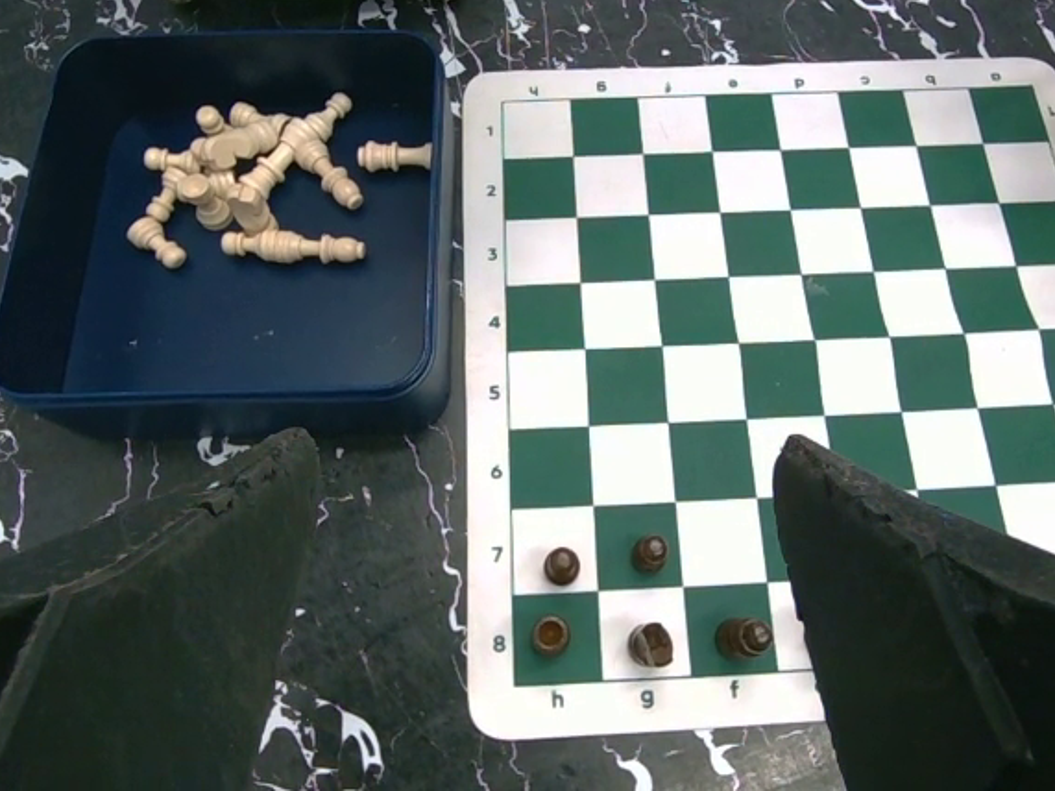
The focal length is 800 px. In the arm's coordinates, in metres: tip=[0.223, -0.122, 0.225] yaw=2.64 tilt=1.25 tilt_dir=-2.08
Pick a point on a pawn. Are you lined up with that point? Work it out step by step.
Pawn: at (143, 235)
Spot straight below the gripper: (540, 573)
Offset right in the image ≈ -0.196 m
Offset up in the image ≈ 0.158 m
Image right, in the arm's axes = (cos(yaw), sin(yaw)) = (cos(2.64), sin(2.64)) = (-0.877, 0.481)
Image up, in the arm's axes = (-sin(yaw), cos(yaw)) = (-0.481, -0.877)
Move = offset right * image right + offset up * image up = -0.196 * (-0.877, 0.481) + 0.158 * (-0.481, -0.877) = (0.096, -0.233) m
Goal = tip + move = (0.223, -0.122) + (0.096, -0.233) = (0.319, -0.355) m
Length of the move = sqrt(0.096^2 + (-0.233)^2) = 0.252 m
Lined up (within 0.02 m)? 0.252 >= 0.02, so no
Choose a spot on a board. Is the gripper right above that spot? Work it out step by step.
Board: at (791, 246)
Spot straight below the gripper: (540, 573)
Offset right in the image ≈ 0.125 m
Offset up in the image ≈ 0.160 m
Image right, in the arm's axes = (cos(yaw), sin(yaw)) = (cos(2.64), sin(2.64)) = (-0.877, 0.481)
Image up, in the arm's axes = (-sin(yaw), cos(yaw)) = (-0.481, -0.877)
Move = offset right * image right + offset up * image up = 0.125 * (-0.877, 0.481) + 0.160 * (-0.481, -0.877) = (-0.187, -0.080) m
Goal = tip + move = (0.223, -0.122) + (-0.187, -0.080) = (0.036, -0.202) m
Length of the move = sqrt((-0.187)^2 + (-0.080)^2) = 0.203 m
Lined up (within 0.02 m)? 0.203 >= 0.02, so no
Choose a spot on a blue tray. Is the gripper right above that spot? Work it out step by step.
Blue tray: at (230, 346)
Spot straight below the gripper: (540, 573)
Offset right in the image ≈ -0.150 m
Offset up in the image ≈ 0.105 m
Image right, in the arm's axes = (cos(yaw), sin(yaw)) = (cos(2.64), sin(2.64)) = (-0.877, 0.481)
Image up, in the arm's axes = (-sin(yaw), cos(yaw)) = (-0.481, -0.877)
Move = offset right * image right + offset up * image up = -0.150 * (-0.877, 0.481) + 0.105 * (-0.481, -0.877) = (0.081, -0.164) m
Goal = tip + move = (0.223, -0.122) + (0.081, -0.164) = (0.304, -0.286) m
Length of the move = sqrt(0.081^2 + (-0.164)^2) = 0.183 m
Lined up (within 0.02 m)? 0.183 >= 0.02, so no
